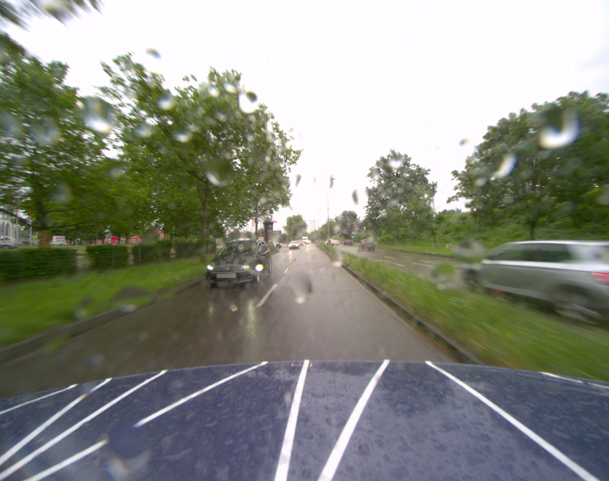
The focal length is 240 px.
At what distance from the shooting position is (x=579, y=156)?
14.6 metres

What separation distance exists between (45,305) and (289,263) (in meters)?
12.3

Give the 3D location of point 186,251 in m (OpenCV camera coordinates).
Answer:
(-12.88, 1.22, 25.92)

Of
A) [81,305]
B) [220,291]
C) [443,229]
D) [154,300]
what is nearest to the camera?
[81,305]

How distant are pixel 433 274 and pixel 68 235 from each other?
8745 cm

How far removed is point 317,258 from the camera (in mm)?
20510

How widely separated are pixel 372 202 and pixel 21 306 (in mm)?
51907

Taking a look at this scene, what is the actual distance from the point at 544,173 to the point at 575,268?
1892 centimetres

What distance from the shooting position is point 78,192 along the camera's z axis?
542 inches

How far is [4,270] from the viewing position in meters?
10.6

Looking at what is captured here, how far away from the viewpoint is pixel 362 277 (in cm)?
907

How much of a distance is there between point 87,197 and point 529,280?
2021 cm

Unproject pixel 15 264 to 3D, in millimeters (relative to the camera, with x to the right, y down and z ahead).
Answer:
(-13399, 1143, 11150)

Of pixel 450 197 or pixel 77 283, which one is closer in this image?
pixel 77 283

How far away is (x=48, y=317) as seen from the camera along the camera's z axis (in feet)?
16.0

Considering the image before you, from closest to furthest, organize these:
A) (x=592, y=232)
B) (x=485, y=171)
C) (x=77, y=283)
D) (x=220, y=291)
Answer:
(x=220, y=291) < (x=77, y=283) < (x=485, y=171) < (x=592, y=232)

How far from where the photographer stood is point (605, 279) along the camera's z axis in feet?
12.0

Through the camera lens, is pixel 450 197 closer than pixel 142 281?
No

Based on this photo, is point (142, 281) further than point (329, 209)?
No

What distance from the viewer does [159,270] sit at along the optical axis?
1306cm

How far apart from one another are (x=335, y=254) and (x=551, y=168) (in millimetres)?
14816

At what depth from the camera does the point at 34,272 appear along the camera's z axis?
11856 millimetres

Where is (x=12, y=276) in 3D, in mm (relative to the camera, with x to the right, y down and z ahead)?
(-13443, 1662, 11053)
